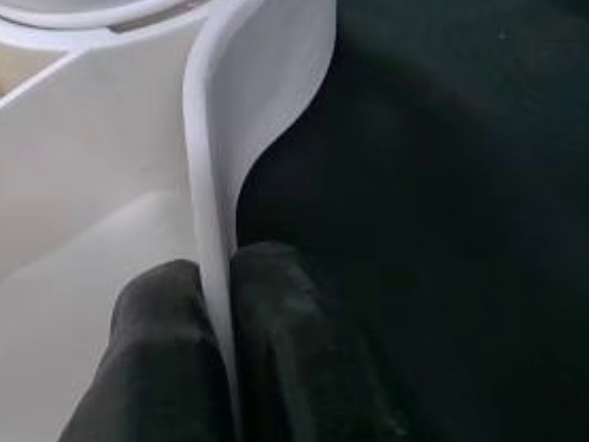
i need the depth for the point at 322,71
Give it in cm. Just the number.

14.7

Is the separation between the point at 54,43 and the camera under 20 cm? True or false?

True

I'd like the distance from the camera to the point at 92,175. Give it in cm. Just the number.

13.5

